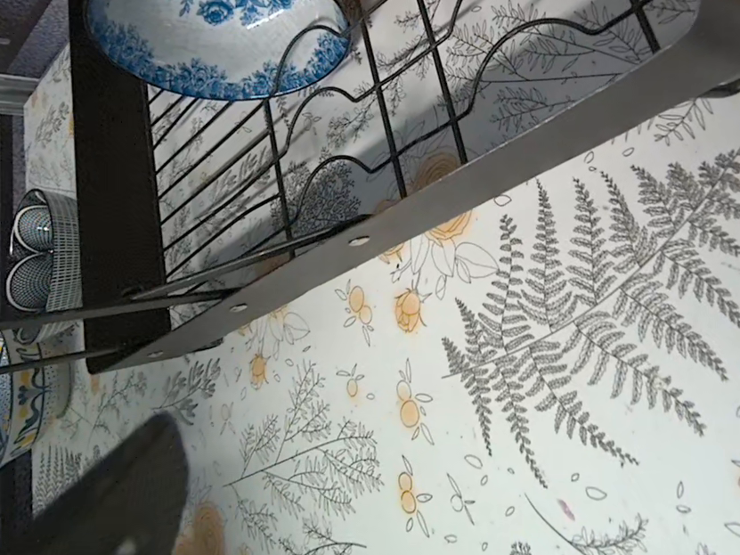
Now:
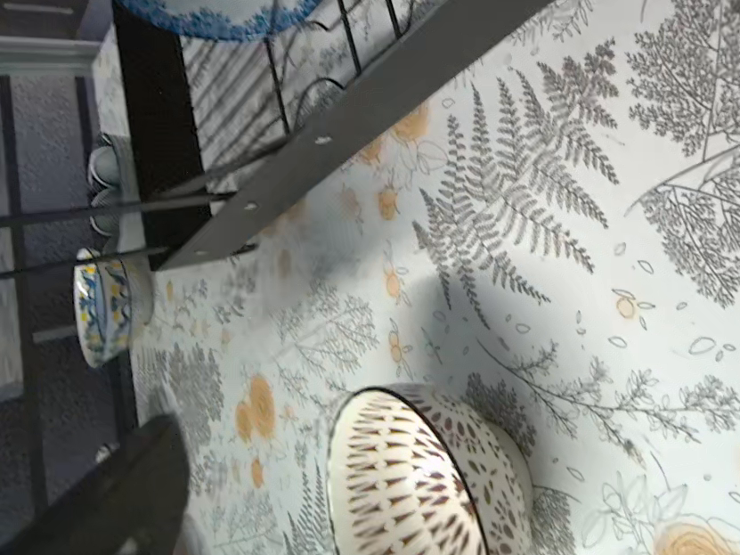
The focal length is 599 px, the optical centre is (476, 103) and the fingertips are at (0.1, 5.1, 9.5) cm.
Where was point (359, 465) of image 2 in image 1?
out of view
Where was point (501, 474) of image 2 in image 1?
out of view
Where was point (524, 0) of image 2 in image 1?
[660, 101]
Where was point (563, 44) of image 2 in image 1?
[668, 147]
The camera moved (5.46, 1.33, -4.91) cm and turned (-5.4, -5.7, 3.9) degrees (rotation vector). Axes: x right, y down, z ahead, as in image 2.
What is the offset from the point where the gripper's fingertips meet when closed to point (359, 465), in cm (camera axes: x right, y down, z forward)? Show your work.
Match in image 1: out of view, so can't triangulate
Estimated depth: about 29.3 cm
Right of the camera: about -5.7 cm
Down from the camera: about 16.5 cm
Offset = (right, down, depth) - fingertips = (-5.7, 16.5, 29.3) - (0.1, 5.1, 9.5) = (-5.8, 11.4, 19.8) cm
Would closing now pinch that exact spot? no
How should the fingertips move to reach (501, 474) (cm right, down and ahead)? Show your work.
Match in image 1: out of view, so can't triangulate
Estimated depth: about 24.6 cm
Right of the camera: about 1.0 cm
Down from the camera: about 14.2 cm
Offset = (right, down, depth) - fingertips = (1.0, 14.2, 24.6) - (0.1, 5.1, 9.5) = (0.9, 9.1, 15.1) cm
Would closing now pinch that exact spot? no
